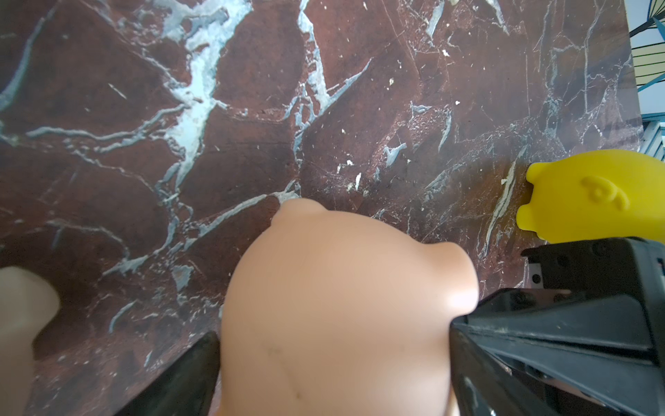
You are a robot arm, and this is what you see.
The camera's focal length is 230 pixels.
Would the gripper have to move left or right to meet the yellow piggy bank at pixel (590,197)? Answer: right
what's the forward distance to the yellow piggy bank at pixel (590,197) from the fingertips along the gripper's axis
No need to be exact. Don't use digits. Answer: twelve centimetres
